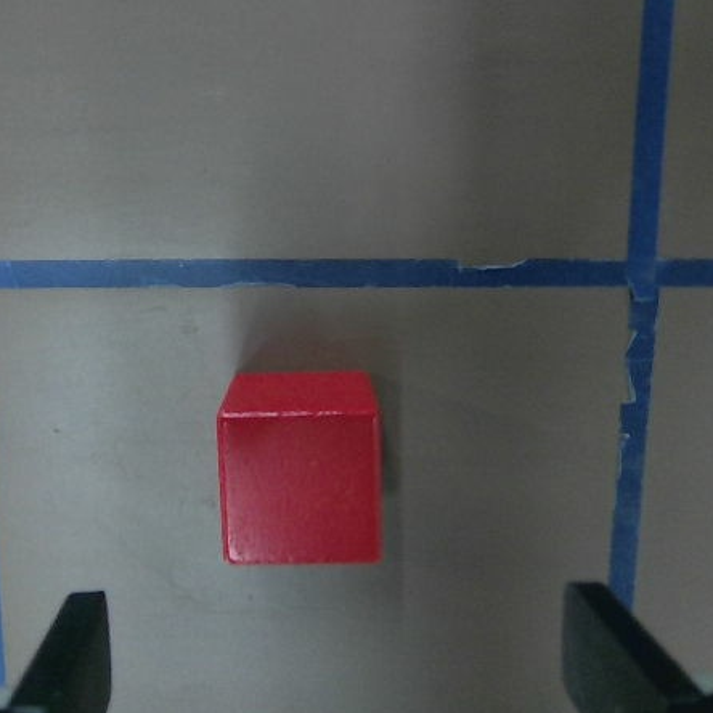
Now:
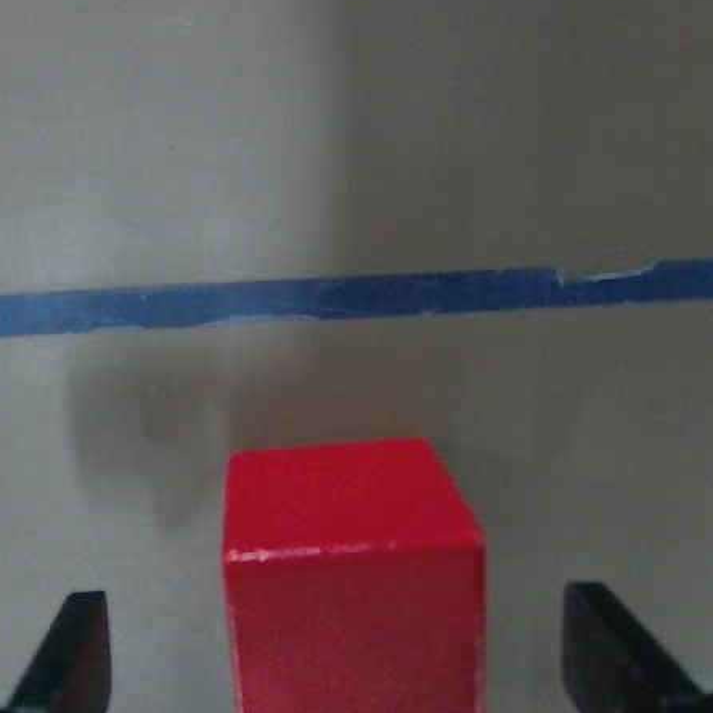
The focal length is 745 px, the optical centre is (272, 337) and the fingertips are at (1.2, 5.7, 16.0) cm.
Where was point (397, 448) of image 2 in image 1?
[344, 375]
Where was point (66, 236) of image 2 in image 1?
[135, 224]
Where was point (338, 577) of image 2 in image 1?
[287, 430]
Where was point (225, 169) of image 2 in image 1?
[239, 185]
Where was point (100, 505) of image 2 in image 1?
[144, 406]
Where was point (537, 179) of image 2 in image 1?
[444, 200]
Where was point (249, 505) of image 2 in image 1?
[238, 394]
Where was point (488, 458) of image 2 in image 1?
[410, 390]
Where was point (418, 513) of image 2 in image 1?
[344, 402]
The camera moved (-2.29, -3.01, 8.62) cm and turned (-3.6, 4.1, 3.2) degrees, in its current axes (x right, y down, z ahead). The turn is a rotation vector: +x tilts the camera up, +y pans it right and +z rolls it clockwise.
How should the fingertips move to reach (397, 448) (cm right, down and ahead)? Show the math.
In image 1: (344, 375)
Lens distortion: small
With the camera's turn undone = (344, 375) rotated by (3.6, -4.1, -3.2) degrees = (291, 326)
Parallax in y = 326 - 448 = -122 px
Pixels from centre = 326 - 337 = -11 px
Depth = (focal length × move down - pixels from centre × move ahead) / parallax = (745 × (-3.01) - (-11) × 8.62) / (-122) = (-2242.45 - (-94.82)) / (-122) = -2147.63 / (-122) = 17.6 cm
Right of the camera = (x - centre x) × depth / focal length = (397 - 272) × 17.6 / 745 = 3.0 cm
Down from the camera = (y - centre y) × depth / focal length = (448 - 337) × 17.6 / 745 = 2.6 cm
Offset = (right, down, depth) - fingertips = (3.0, 2.6, 17.6) - (1.2, 5.7, 16.0) = (1.8, -3.1, 1.6) cm
Is that point where the fingertips would close? no
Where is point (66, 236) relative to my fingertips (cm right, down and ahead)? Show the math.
In image 1: (135, 224)
Lens distortion: small
With the camera's turn undone = (135, 224) rotated by (3.6, -4.1, -3.2) degrees = (70, 183)
Parallax in y = 183 - 236 = -53 px
Pixels from centre = 183 - 337 = -154 px
Depth = (focal length × move down - pixels from centre × move ahead) / parallax = (745 × (-3.01) - (-154) × 8.62) / (-53) = (-2242.45 - (-1327.48)) / (-53) = -914.97 / (-53) = 17.3 cm
Right of the camera = (x - centre x) × depth / focal length = (66 - 272) × 17.3 / 745 = -4.8 cm
Down from the camera = (y - centre y) × depth / focal length = (236 - 337) × 17.3 / 745 = -2.3 cm
Offset = (right, down, depth) - fingertips = (-4.8, -2.3, 17.3) - (1.2, 5.7, 16.0) = (-6.0, -8.0, 1.3) cm
Is that point where the fingertips would close? no
